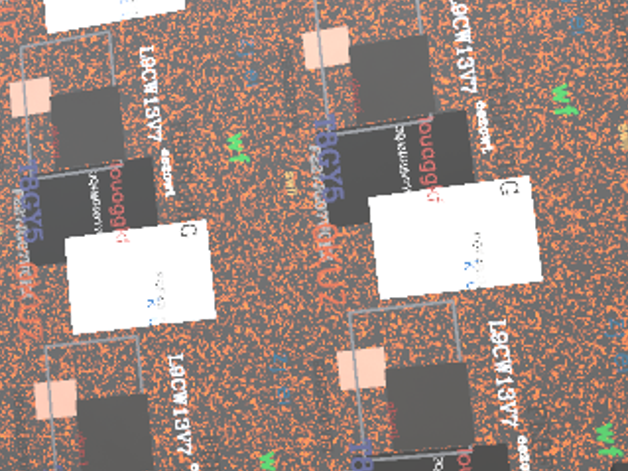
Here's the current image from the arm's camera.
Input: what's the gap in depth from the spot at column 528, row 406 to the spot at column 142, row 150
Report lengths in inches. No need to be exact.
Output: 2 inches
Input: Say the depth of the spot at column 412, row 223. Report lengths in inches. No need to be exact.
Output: 12 inches
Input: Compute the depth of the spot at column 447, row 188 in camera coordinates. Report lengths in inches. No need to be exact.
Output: 12 inches
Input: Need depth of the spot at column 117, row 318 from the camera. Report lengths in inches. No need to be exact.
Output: 13 inches
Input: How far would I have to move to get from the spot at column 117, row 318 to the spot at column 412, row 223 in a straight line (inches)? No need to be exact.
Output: 6 inches
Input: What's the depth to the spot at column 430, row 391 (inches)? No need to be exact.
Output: 12 inches
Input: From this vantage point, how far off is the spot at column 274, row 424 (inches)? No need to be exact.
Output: 12 inches
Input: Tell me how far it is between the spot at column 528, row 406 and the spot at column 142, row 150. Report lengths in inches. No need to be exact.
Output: 9 inches
